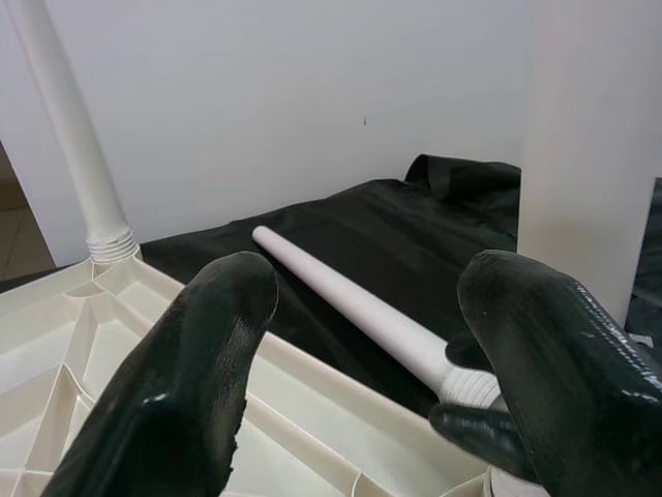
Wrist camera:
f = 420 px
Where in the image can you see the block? I can't spot any block.
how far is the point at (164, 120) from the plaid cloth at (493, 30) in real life I can't find the plaid cloth in this picture.
